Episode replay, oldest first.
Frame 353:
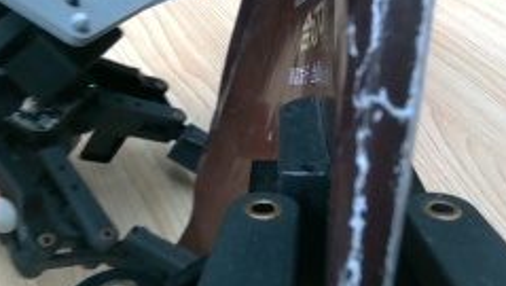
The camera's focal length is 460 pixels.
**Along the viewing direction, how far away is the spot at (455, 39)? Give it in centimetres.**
31.9

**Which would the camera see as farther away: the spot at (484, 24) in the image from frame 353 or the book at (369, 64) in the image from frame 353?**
spot at (484, 24) in the image from frame 353

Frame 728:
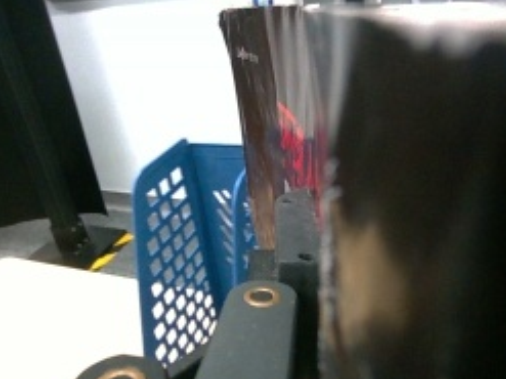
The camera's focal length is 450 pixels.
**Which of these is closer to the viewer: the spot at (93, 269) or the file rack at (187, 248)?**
file rack at (187, 248)

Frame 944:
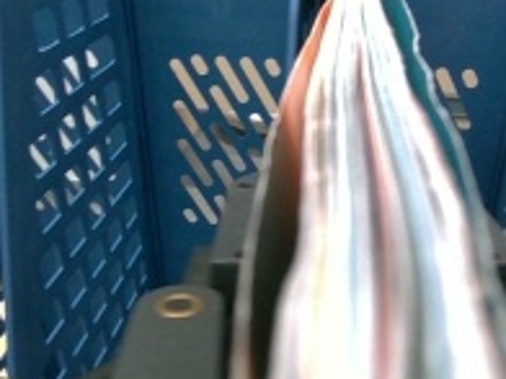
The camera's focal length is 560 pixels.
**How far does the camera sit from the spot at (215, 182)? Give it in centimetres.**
27.3

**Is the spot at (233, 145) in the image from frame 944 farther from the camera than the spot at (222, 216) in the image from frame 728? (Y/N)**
N

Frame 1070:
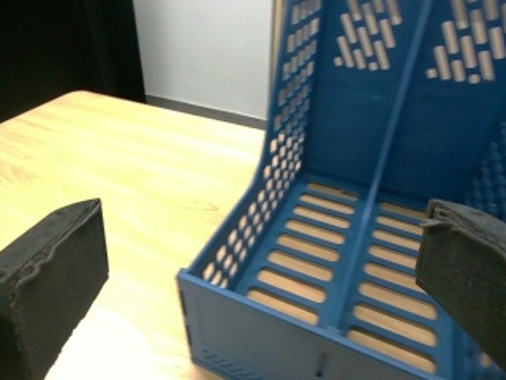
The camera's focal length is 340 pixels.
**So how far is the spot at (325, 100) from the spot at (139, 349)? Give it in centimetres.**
28.5

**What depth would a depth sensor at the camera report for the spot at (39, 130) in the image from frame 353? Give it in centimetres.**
19.3

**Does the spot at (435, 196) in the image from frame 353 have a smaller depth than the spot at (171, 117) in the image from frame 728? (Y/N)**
Y

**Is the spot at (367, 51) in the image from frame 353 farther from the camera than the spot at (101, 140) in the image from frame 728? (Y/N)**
N

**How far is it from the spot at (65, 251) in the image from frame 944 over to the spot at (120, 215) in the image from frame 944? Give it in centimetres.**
4.6

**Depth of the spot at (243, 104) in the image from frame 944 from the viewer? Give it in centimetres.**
25.0

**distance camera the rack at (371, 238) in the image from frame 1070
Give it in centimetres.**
34.1

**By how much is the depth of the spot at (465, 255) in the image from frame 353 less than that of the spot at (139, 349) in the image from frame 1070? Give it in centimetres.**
18.4

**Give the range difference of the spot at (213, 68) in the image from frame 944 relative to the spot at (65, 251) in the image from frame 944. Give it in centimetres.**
3.9

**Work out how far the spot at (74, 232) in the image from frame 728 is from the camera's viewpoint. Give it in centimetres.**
184.3

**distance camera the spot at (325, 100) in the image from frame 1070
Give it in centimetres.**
36.0

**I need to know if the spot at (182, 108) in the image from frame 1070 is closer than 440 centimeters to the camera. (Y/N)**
Y

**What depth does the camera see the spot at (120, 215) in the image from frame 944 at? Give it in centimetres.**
24.9

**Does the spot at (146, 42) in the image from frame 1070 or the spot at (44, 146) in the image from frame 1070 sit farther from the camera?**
spot at (146, 42) in the image from frame 1070

